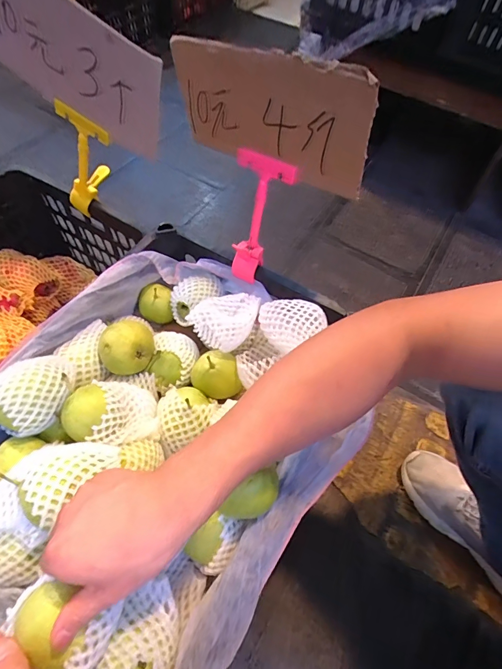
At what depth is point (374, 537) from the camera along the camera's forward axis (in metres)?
0.611

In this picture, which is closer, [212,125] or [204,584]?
[204,584]

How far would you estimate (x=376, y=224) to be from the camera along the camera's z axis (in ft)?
3.414

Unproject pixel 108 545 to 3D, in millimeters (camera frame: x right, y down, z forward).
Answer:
(-98, 146, 254)

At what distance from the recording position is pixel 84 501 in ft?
0.899

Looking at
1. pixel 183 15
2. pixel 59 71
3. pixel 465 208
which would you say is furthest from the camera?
pixel 183 15

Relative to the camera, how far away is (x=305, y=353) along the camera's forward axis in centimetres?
31.4

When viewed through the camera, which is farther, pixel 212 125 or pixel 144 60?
pixel 212 125

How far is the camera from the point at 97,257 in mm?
759

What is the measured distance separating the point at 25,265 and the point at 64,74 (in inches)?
14.05

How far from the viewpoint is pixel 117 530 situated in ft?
0.845

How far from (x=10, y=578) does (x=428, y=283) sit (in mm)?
962

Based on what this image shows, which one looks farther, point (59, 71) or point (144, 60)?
point (59, 71)

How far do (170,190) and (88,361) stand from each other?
769mm

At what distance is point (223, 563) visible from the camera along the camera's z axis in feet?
1.213

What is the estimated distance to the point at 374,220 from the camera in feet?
3.426

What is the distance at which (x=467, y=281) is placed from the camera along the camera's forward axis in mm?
941

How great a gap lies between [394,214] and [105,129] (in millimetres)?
823

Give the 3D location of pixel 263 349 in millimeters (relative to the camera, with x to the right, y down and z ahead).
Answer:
(18, 22, 533)

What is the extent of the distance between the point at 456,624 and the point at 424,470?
0.224 meters

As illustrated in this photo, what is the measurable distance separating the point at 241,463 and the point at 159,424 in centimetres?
19.2

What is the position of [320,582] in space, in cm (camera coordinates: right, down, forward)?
(10.8, 39.0, 57.7)

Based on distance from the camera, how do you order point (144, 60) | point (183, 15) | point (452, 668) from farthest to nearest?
point (183, 15) → point (452, 668) → point (144, 60)
